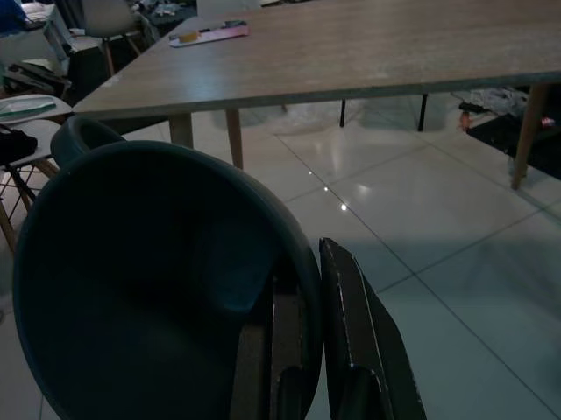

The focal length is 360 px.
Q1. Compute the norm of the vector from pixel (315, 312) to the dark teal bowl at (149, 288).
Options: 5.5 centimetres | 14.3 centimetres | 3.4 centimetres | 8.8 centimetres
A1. 8.8 centimetres

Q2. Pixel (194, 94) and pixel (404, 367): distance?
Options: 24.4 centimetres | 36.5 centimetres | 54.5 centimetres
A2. 54.5 centimetres

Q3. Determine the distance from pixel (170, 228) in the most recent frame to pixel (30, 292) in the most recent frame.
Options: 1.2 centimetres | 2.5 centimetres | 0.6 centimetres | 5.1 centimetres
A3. 5.1 centimetres

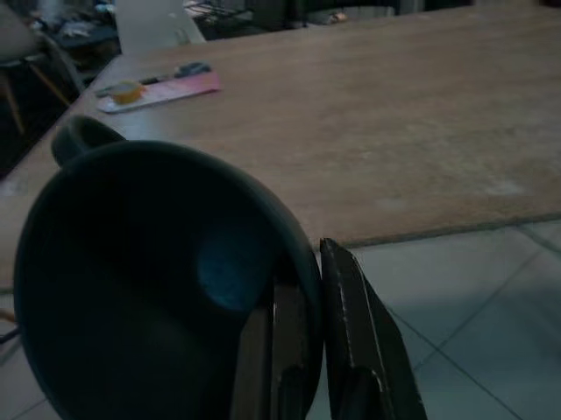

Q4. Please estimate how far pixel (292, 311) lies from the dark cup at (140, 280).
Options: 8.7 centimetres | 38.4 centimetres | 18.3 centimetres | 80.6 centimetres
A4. 8.7 centimetres

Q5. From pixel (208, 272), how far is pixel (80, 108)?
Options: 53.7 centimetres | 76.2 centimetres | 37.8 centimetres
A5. 53.7 centimetres

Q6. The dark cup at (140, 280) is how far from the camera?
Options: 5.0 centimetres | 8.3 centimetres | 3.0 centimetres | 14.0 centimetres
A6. 14.0 centimetres

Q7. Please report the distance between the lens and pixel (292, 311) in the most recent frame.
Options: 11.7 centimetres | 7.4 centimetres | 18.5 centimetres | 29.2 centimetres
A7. 7.4 centimetres

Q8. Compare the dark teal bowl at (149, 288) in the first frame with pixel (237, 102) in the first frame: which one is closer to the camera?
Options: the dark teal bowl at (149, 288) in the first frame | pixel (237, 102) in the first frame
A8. the dark teal bowl at (149, 288) in the first frame

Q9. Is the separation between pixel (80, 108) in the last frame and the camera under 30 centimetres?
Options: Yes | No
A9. No

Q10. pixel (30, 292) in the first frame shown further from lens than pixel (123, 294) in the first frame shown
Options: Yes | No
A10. No

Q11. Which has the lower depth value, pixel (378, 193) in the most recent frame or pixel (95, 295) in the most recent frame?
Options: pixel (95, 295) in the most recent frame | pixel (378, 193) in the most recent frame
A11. pixel (95, 295) in the most recent frame

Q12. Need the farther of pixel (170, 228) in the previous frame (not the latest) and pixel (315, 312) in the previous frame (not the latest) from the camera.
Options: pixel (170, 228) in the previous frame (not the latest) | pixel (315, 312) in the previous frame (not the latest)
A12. pixel (170, 228) in the previous frame (not the latest)

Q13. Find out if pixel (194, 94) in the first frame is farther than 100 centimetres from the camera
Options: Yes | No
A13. No

